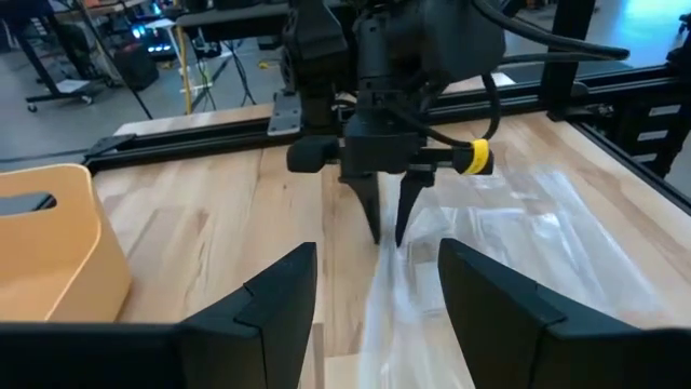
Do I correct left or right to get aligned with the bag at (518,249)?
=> right
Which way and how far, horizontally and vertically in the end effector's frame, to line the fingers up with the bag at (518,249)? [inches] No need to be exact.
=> right: 6 in; down: 4 in
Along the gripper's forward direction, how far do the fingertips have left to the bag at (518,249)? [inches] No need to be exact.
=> about 8 in
